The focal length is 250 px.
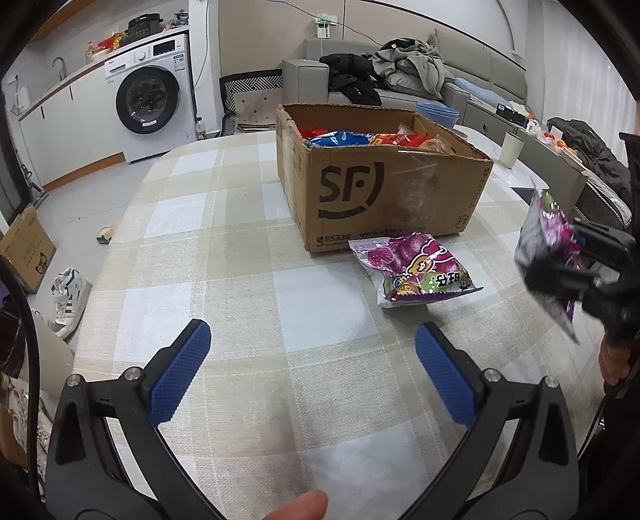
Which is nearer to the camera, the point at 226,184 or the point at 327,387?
the point at 327,387

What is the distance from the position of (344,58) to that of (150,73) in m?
1.683

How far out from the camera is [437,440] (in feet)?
0.509

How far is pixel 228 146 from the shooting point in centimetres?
56.7

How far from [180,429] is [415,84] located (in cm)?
274.7

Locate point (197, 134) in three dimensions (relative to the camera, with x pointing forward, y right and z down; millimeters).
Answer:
(1892, -1047, -1083)

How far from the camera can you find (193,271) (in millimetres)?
284

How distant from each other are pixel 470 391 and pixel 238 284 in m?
0.254

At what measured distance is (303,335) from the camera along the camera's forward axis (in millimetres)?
234

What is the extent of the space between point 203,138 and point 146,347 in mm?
2233

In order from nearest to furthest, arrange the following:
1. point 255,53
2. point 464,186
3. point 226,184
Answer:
point 464,186, point 226,184, point 255,53

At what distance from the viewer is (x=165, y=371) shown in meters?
0.077

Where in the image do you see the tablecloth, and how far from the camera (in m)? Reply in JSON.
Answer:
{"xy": [240, 280], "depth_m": 0.279}

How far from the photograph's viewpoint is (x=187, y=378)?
0.302 ft

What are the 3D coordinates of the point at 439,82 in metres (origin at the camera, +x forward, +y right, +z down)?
(1.771, 1.260, -1.686)

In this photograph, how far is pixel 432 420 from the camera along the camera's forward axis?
0.556 feet

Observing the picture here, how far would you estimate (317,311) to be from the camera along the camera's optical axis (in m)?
0.255

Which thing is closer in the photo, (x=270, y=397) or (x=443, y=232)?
(x=270, y=397)
